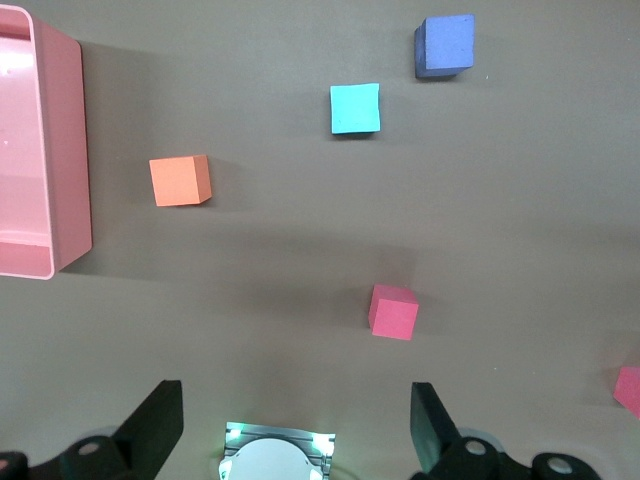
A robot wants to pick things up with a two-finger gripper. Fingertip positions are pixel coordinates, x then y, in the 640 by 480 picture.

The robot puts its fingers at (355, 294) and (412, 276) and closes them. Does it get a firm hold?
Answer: No

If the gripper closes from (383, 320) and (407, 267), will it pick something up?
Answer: No

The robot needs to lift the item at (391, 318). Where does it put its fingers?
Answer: [[364, 319], [420, 300]]

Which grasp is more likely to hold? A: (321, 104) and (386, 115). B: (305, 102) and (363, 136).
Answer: A

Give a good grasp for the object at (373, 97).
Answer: [[323, 112], [382, 108]]

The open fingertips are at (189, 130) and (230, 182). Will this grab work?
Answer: No

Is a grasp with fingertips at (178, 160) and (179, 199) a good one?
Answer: No

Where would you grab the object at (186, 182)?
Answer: [[181, 151], [186, 207]]

